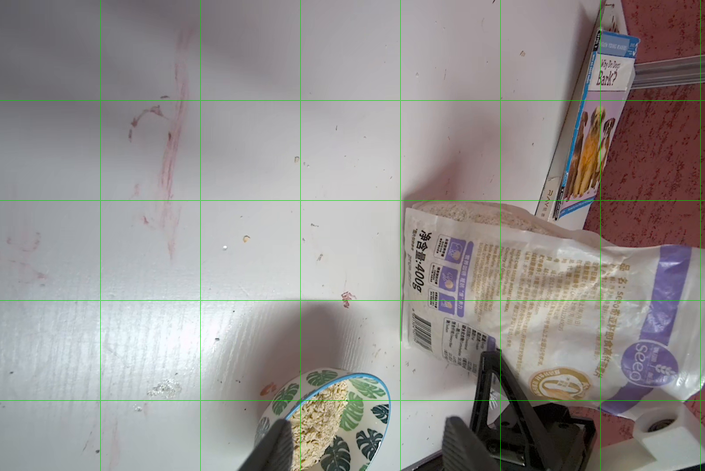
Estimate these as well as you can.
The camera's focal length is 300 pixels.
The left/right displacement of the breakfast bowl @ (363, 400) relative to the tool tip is 0.4 centimeters to the left.
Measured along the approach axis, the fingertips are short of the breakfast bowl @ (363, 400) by 12.1 centimeters.
